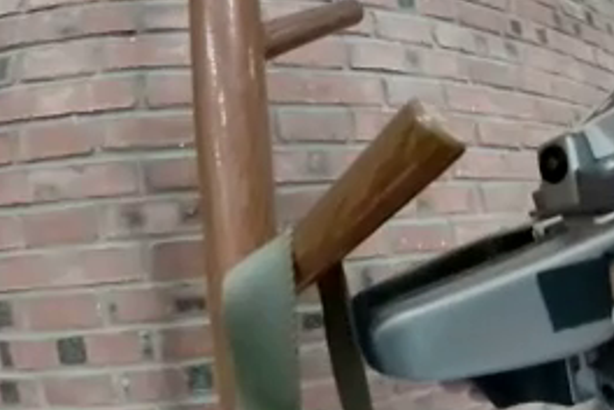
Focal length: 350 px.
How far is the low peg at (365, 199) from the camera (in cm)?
8.2
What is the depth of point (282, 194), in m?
0.487
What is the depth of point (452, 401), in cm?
56.0
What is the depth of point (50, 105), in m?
0.417
